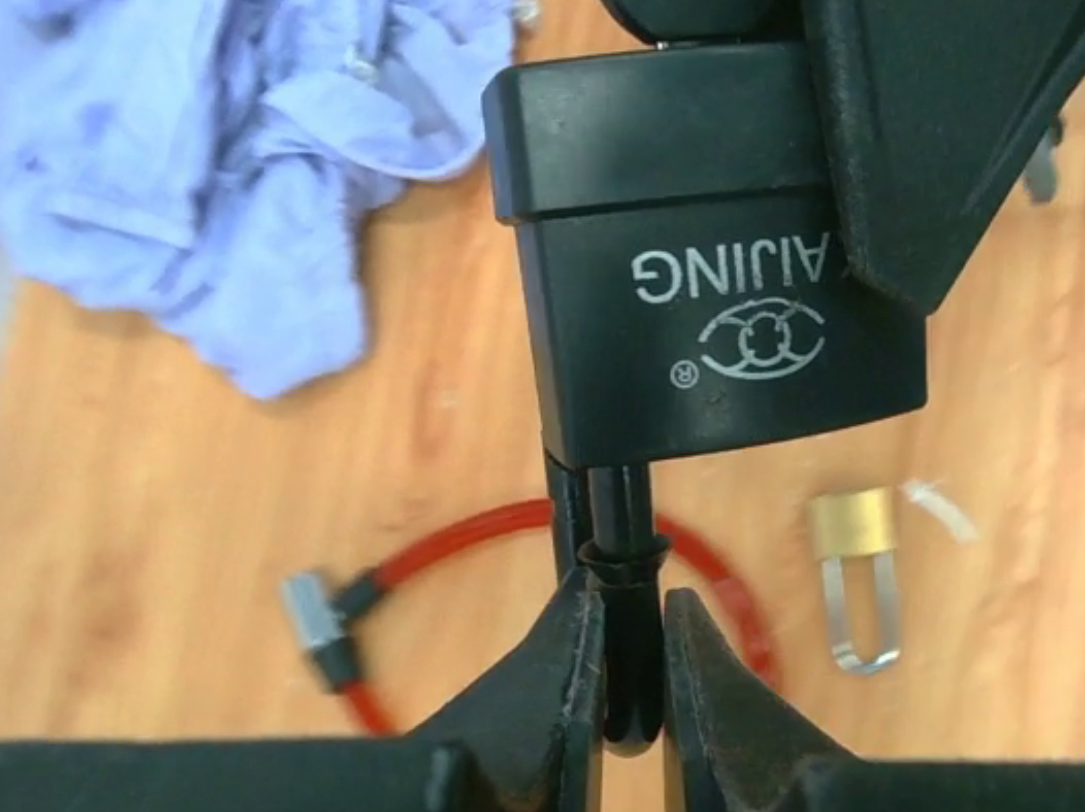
i wonder if the black lock at (714, 345) is wider than 2 cm
Return a boolean.

True

Tell me how far into the scene the black lock at (714, 345) sits, measured from the camera.

The black lock at (714, 345) sits about 10.5 cm away.

